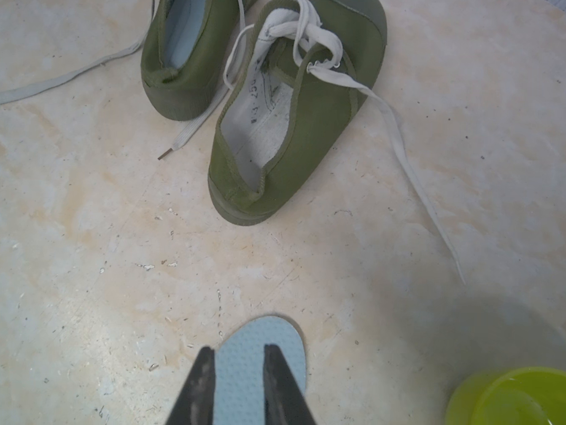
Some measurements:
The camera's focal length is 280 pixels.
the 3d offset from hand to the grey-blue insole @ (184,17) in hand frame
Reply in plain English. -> 58mm left, 103mm up and 256mm forward in the hand's frame.
